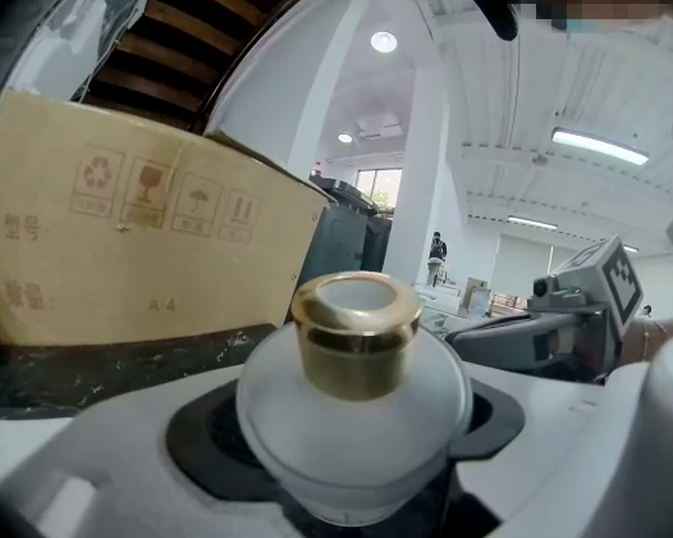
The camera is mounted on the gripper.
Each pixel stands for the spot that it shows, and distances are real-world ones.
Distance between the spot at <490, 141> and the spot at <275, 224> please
122.9 inches.
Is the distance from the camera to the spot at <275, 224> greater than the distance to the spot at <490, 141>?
No.
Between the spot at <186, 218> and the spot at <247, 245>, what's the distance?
3.8 inches.
